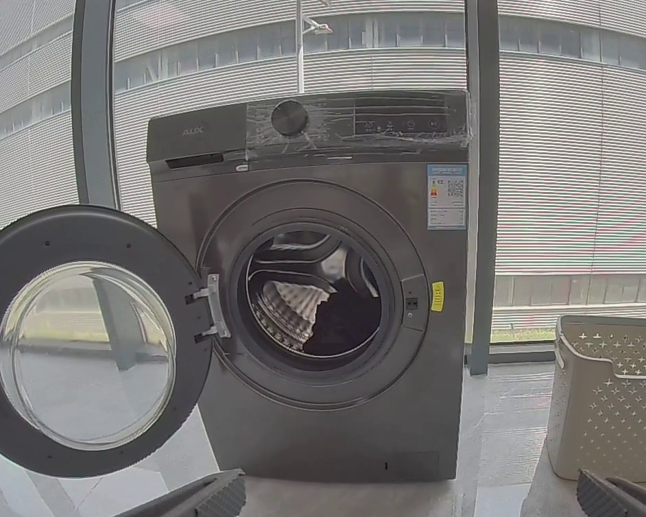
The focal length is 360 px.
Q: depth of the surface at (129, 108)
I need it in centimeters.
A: 137.3
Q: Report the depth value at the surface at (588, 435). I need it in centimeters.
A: 56.7
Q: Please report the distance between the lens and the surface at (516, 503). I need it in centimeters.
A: 59.4
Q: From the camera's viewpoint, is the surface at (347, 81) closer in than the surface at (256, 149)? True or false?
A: false
